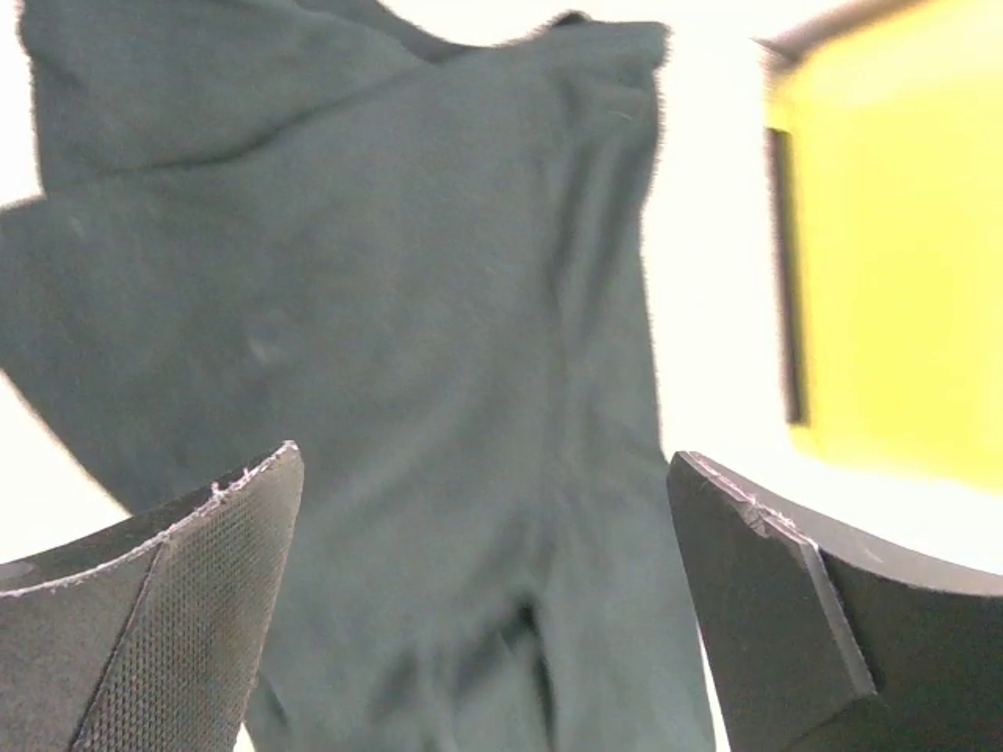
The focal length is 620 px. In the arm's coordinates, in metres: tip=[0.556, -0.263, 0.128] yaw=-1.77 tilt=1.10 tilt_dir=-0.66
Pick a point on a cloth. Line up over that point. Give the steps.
Cloth: at (339, 231)
Going straight down, the gripper lands at: (305, 439)
Gap right in the picture ≈ 0.009 m
Gap up in the picture ≈ 0.077 m
Picture right, in the arm's axes = (cos(yaw), sin(yaw)) = (cos(-1.77), sin(-1.77)) = (-0.198, -0.980)
Picture up, in the arm's axes = (-sin(yaw), cos(yaw)) = (0.980, -0.198)
Move = gap right * picture right + gap up * picture up = 0.009 * (-0.198, -0.980) + 0.077 * (0.980, -0.198) = (0.074, -0.024) m
Target = tip + move = (0.556, -0.263) + (0.074, -0.024) = (0.630, -0.287) m
Length of the move = sqrt(0.074^2 + (-0.024)^2) = 0.078 m
Already lined up (within 0.02 m)? 0.078 >= 0.02, so no
